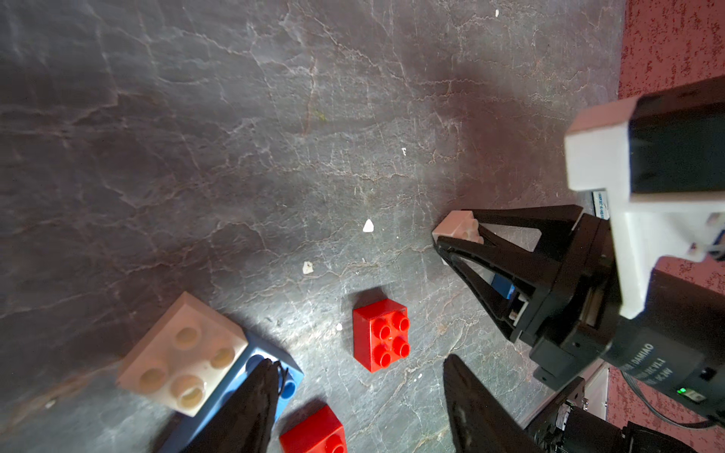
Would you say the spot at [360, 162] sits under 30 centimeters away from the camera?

Yes

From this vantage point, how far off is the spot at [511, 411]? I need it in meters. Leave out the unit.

0.311

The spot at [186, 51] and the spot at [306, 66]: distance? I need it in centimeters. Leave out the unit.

5.6

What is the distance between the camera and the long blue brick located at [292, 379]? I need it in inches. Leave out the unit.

4.9

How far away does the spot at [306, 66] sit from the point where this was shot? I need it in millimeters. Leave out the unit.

141

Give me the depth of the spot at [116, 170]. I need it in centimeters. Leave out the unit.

10.0

